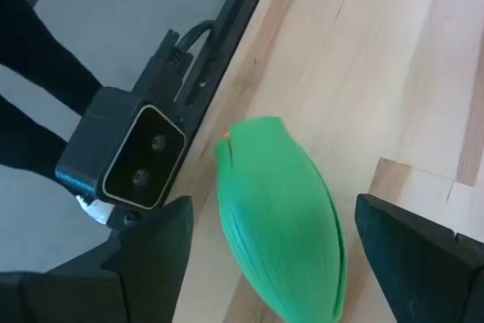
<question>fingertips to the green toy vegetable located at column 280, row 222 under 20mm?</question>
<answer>Yes</answer>
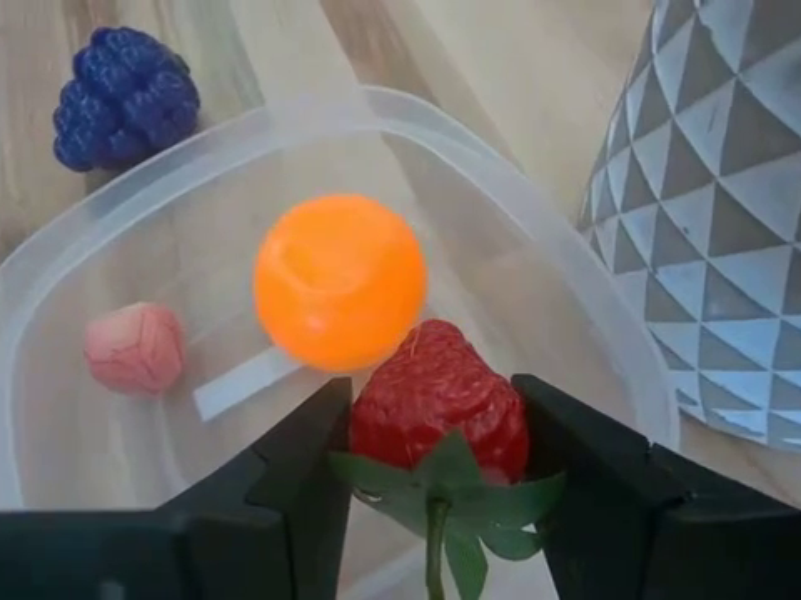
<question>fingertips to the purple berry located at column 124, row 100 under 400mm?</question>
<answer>Yes</answer>
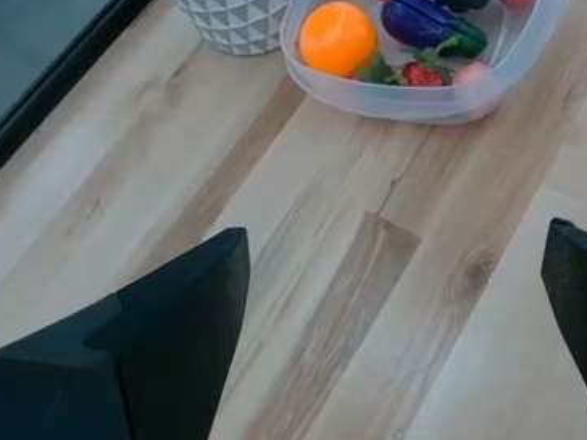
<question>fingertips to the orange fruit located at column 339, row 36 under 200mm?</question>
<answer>No</answer>
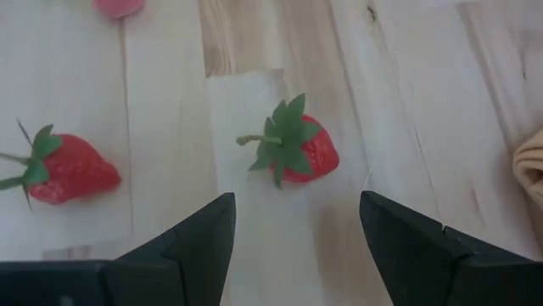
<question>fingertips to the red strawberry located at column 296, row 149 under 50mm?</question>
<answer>Yes</answer>
